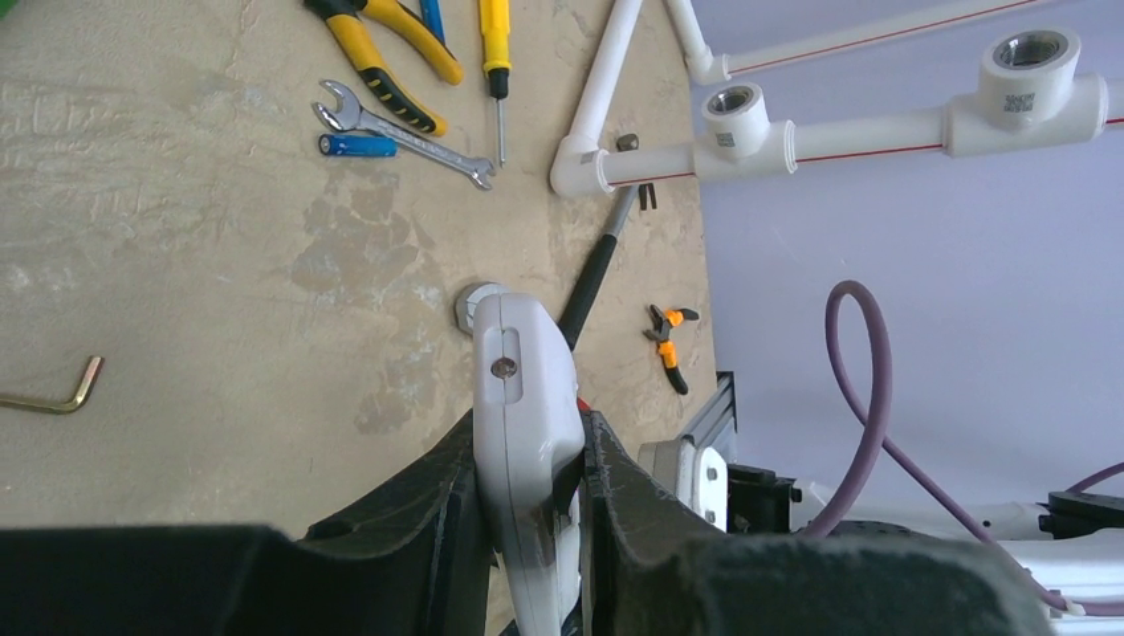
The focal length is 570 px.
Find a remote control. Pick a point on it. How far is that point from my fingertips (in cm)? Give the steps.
Where the fingertips would meet: at (540, 416), depth ≈ 14.8 cm
Remote control: at (524, 384), depth ≈ 11.0 cm
Forward = object depth - fingertip depth = 11.0 - 14.8 = -3.8 cm
Right of the fingertips ≈ -0.1 cm
Down from the fingertips ≈ -1.2 cm
Straight-line distance = sqrt(forward^2 + right^2 + down^2) = sqrt((-3.8)^2 + (-0.1)^2 + (-1.2)^2) = 4.0 cm
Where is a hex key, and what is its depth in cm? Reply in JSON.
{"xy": [85, 386], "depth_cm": 19.8}
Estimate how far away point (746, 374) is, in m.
0.863
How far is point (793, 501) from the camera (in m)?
0.514
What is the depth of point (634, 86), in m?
0.601
